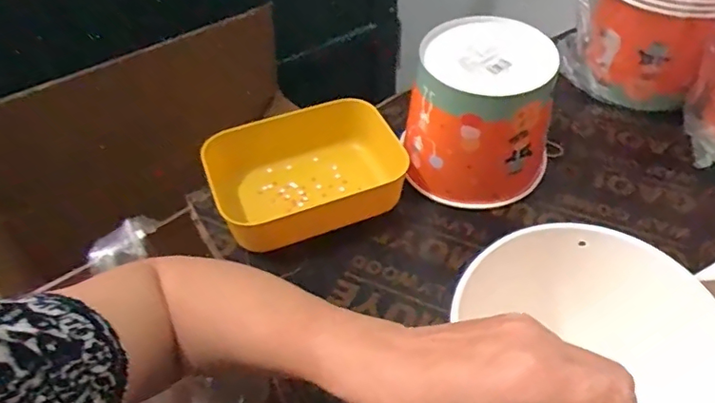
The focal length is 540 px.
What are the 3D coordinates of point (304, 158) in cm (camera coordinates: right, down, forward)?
(-6.1, -5.0, 63.0)

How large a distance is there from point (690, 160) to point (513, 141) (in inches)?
9.32

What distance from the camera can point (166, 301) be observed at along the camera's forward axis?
0.360 m

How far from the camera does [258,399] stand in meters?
0.746

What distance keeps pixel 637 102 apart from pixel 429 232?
34.2cm

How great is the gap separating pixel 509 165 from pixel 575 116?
19.3cm

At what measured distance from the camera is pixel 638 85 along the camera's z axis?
0.653m

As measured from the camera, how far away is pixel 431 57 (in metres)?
0.535

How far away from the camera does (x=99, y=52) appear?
1.546ft

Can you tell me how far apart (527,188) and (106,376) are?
1.427 feet

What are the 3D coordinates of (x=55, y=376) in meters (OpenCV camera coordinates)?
(-0.154, 0.090, 0.278)

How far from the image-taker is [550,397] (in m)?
0.221

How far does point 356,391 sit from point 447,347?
0.169 ft

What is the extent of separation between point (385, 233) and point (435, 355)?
29.7 centimetres

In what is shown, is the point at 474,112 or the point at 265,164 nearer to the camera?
the point at 474,112

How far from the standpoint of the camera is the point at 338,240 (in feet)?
1.820

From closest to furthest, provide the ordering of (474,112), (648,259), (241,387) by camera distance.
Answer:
1. (648,259)
2. (474,112)
3. (241,387)

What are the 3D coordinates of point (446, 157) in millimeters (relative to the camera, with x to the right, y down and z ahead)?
(89, -44, 545)

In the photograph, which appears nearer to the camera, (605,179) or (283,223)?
(283,223)

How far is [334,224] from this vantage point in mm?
543

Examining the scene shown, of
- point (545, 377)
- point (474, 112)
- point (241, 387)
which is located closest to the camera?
point (545, 377)

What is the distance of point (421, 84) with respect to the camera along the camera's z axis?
1.703ft

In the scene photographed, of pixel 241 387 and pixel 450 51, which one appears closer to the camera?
pixel 450 51
